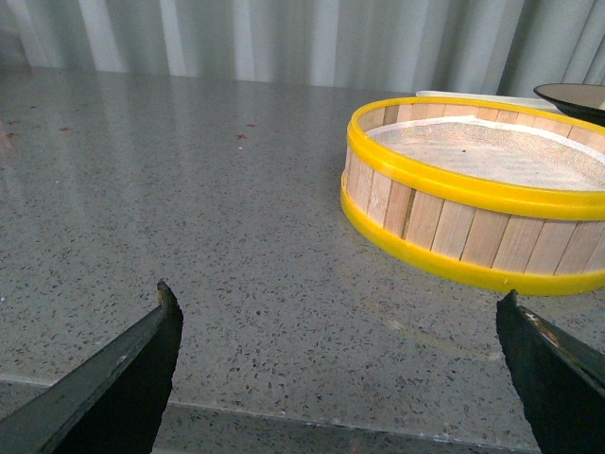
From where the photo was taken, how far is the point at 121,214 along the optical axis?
289 mm

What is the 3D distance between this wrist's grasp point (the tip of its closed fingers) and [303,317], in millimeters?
104

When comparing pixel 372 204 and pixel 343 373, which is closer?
pixel 343 373

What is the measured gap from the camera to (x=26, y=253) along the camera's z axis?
24.3 cm

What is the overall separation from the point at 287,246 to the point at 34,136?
36.1 cm

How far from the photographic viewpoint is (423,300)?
0.219 m

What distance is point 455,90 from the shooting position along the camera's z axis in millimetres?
729

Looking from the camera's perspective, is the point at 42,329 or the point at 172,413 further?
the point at 42,329

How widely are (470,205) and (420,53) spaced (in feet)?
1.917

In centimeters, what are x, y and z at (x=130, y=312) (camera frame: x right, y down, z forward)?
(-9.1, 4.3, 20.1)

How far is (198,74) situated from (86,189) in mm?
527

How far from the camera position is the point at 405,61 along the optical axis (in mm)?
708

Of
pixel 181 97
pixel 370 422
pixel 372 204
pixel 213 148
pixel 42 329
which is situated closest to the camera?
pixel 370 422

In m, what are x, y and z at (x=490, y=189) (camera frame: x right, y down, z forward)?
(0.101, -0.023, 0.201)

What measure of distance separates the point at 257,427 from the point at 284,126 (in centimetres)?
41.3

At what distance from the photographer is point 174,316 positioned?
93 millimetres

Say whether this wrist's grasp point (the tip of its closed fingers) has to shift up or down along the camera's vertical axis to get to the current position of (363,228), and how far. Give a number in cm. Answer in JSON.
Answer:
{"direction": "up", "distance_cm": 2.4}

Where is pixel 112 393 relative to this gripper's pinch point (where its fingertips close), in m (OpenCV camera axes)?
(-0.044, 0.008, -0.033)

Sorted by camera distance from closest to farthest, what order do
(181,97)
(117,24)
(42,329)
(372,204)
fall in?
(42,329) → (372,204) → (181,97) → (117,24)

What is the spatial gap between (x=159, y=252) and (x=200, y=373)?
105mm

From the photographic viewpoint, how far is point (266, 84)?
0.748 metres

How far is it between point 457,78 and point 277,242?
63.1 centimetres

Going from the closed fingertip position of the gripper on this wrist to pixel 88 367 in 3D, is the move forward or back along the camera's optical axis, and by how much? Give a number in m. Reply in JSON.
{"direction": "back", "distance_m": 0.030}

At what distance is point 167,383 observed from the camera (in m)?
0.091

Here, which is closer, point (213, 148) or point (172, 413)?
point (172, 413)

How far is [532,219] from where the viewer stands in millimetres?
203

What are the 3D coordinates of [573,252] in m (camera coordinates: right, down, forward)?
(0.154, 0.011, 0.212)
